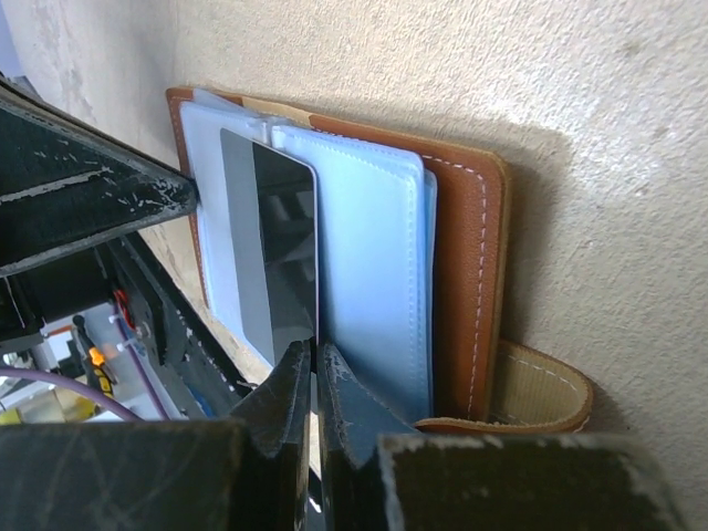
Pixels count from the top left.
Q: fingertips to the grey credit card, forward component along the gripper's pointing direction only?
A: 2.7cm
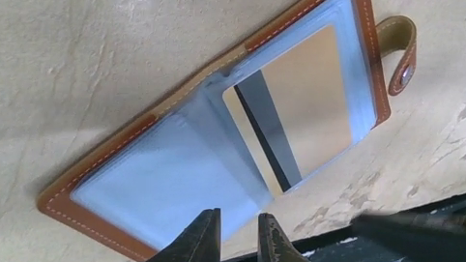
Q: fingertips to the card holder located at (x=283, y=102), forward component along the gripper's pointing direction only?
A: 5.7cm
